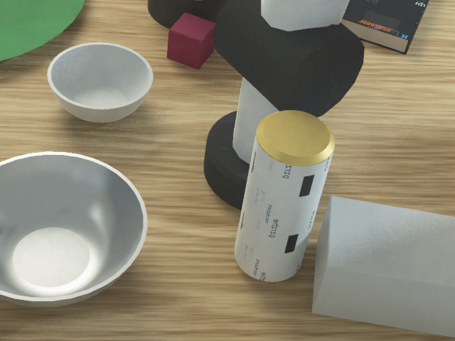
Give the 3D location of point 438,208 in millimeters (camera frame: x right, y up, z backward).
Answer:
(179, -32, -703)

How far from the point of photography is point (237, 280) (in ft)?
2.056

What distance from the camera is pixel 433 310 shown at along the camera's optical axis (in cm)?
59.2

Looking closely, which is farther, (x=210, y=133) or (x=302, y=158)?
(x=210, y=133)

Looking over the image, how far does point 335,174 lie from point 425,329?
0.543ft

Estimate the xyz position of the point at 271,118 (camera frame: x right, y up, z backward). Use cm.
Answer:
(3.0, 3.5, -55.7)

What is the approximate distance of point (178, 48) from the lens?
0.789 metres

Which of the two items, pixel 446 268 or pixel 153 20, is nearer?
pixel 446 268

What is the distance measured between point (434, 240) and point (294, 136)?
0.453 ft

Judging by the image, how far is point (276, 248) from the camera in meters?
0.594

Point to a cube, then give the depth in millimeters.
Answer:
[190, 40], 776 millimeters

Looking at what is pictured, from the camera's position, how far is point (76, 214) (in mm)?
643

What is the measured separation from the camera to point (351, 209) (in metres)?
0.612

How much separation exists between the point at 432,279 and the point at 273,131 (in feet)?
0.501

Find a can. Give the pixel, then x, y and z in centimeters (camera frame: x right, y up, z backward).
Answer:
[282, 194], at (3.7, -1.6, -55.4)

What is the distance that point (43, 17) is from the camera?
0.809 metres

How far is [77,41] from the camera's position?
0.807 m

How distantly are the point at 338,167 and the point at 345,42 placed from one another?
0.171m

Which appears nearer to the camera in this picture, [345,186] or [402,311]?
[402,311]
